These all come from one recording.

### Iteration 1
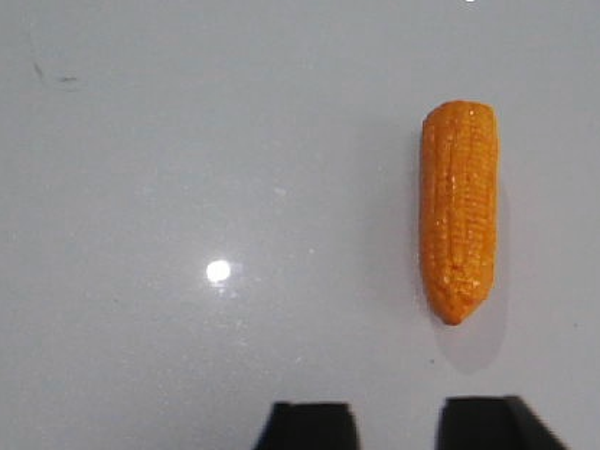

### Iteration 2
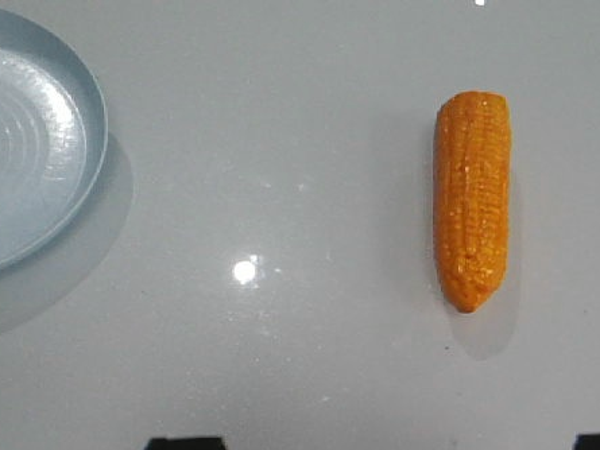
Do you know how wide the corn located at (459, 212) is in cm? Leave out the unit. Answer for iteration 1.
4.1

